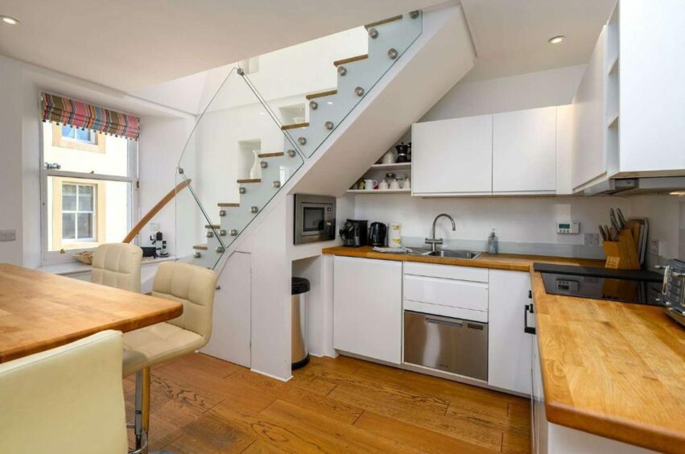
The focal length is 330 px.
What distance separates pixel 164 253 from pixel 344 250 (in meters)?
2.56

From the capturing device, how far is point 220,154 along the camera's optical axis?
279cm

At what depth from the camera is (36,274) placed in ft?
5.77

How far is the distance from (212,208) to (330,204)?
102 cm

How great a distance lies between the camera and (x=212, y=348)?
2.88 meters

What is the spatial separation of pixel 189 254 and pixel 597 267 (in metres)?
3.09

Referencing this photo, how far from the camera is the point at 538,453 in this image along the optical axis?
1.15 metres

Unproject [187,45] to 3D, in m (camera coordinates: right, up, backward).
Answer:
(-1.11, 1.30, -2.37)

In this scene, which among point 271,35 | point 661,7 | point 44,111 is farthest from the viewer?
point 44,111

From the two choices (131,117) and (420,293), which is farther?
(131,117)

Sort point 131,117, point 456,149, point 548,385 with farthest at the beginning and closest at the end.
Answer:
point 131,117, point 456,149, point 548,385

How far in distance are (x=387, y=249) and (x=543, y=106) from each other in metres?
1.76

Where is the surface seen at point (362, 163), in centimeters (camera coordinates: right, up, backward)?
(18, 55, -288)

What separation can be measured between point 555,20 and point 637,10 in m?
1.12

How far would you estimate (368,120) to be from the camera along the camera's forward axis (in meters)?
2.35

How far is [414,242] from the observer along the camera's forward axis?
319 centimetres

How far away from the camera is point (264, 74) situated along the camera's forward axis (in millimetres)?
2598

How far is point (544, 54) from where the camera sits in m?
2.44

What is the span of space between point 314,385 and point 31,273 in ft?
6.06

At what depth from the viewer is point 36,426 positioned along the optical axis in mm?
648

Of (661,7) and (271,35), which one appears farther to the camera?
(271,35)

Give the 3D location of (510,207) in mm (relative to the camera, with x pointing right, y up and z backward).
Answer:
(1441, 169, -2826)
